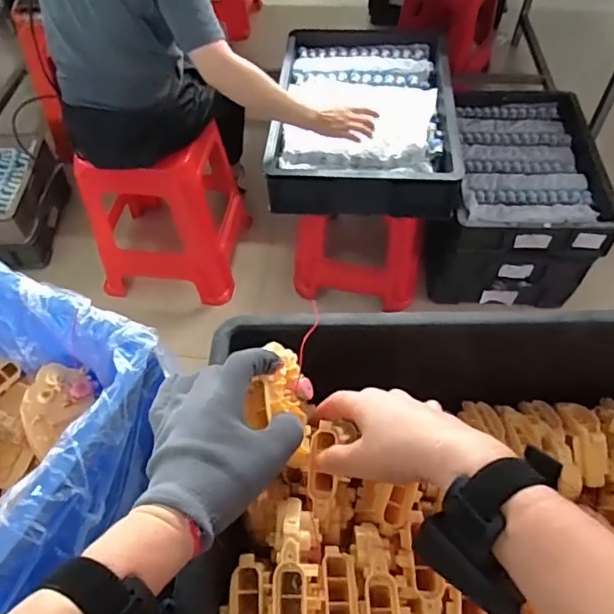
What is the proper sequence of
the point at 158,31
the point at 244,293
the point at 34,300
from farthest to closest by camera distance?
the point at 244,293, the point at 158,31, the point at 34,300

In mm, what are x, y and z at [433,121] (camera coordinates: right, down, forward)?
(291, -425, 1222)

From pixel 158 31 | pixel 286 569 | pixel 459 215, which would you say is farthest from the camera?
pixel 459 215

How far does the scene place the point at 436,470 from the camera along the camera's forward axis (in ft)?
1.033

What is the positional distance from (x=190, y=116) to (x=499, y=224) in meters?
0.801

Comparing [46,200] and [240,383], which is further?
[46,200]

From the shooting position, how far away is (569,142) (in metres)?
1.569

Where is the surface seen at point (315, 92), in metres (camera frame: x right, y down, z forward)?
(0.020, -0.508, 1.262)

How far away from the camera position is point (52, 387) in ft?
1.693

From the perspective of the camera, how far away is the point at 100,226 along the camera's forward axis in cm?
143.9

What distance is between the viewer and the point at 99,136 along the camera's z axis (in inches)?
47.59

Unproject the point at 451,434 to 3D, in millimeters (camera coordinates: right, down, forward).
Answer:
(87, 77, 322)

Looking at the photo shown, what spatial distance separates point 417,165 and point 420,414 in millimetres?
876

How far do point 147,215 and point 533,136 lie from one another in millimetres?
1231

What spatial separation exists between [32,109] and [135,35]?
4.157 feet

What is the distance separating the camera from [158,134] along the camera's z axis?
1.256 m

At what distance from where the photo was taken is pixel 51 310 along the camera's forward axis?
474mm

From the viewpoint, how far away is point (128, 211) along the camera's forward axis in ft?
5.633

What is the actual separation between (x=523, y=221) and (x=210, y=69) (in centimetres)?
82.5

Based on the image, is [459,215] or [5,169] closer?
[459,215]

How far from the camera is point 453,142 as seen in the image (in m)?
1.137

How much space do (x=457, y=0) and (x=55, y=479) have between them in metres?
2.255

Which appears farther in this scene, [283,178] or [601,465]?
[283,178]
